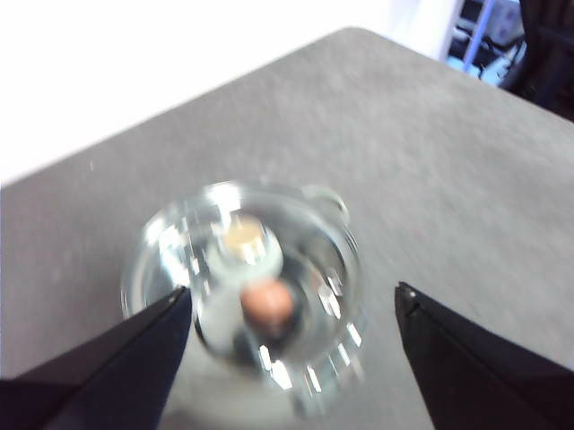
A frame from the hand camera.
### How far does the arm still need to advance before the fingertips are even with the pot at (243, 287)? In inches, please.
about 8.2 in

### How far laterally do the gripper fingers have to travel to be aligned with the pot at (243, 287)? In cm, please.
left by 4.5 cm

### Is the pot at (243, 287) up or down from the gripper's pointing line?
down

